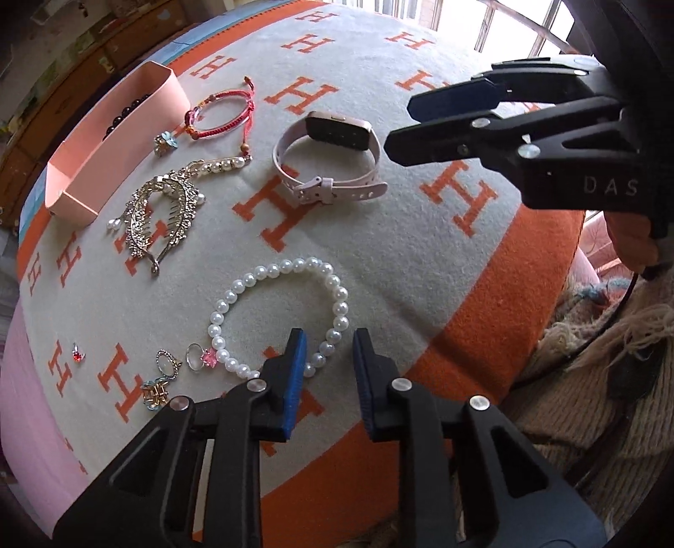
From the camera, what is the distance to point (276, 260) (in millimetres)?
146

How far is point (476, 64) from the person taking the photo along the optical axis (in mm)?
199

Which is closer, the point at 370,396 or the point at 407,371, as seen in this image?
the point at 370,396

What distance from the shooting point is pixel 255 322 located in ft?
0.448

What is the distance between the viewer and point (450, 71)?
7.59 inches

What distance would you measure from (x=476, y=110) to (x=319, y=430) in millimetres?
194

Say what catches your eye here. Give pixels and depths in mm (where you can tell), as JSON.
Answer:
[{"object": "white pearl bracelet", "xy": [278, 321]}, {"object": "pale pink watch", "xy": [329, 169], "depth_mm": 161}, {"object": "hair comb", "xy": [164, 219], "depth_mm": 159}]

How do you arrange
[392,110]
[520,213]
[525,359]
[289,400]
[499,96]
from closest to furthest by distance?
[289,400], [499,96], [525,359], [520,213], [392,110]

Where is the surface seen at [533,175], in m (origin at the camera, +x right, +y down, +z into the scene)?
(0.057, -0.025, 0.053)

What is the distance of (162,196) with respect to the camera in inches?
6.50

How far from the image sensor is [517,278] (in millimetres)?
134

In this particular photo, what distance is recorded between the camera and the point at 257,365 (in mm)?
130

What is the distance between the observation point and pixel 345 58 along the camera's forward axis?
7.93 inches

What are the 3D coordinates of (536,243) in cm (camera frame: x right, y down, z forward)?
(14.5, -1.5, 13.9)

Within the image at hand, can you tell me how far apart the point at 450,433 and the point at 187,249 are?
170mm

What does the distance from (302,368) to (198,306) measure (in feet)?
0.266

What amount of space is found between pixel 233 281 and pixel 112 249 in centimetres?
12.5

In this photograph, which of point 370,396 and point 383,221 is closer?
point 370,396
